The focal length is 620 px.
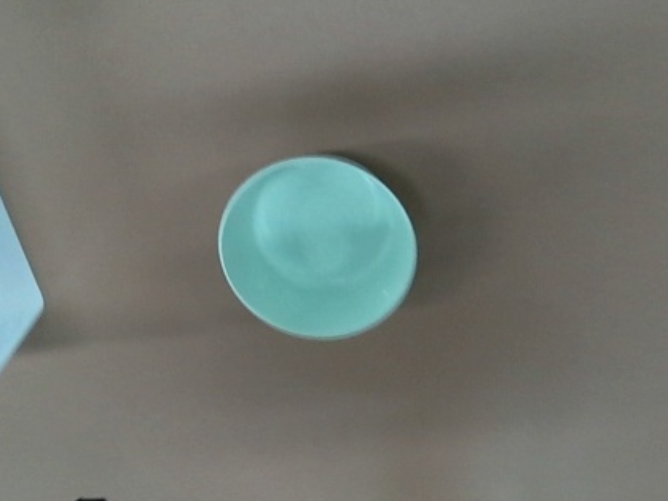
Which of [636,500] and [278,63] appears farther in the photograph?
[636,500]

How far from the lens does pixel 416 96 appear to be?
370 mm

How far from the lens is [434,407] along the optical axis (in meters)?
0.48

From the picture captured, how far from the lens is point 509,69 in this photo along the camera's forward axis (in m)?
0.36

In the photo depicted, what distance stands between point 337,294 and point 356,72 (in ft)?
0.48

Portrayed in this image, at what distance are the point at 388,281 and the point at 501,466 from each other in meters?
0.21

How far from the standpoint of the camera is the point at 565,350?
444 millimetres

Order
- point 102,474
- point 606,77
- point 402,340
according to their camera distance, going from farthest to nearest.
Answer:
point 102,474 > point 402,340 > point 606,77

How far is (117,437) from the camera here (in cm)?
52.1

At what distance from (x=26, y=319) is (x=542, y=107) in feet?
1.24

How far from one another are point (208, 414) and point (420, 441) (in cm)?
17.4

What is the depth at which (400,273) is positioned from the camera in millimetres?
400

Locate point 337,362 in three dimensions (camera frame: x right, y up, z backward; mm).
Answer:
(2, -85, -466)

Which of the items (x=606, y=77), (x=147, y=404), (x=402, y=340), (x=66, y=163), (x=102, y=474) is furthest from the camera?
(x=102, y=474)

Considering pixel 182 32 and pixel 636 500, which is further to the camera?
pixel 636 500

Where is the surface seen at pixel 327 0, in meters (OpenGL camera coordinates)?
(-0.004, 0.139, -0.350)

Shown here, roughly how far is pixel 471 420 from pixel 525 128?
0.23m

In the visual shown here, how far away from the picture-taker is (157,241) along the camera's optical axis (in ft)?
1.41

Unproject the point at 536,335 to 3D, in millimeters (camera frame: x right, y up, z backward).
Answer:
(145, -61, -441)

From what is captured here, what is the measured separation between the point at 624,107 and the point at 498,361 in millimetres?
194

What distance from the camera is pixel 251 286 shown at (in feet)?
1.35

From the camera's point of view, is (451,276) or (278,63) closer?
(278,63)

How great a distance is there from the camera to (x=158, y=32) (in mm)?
365
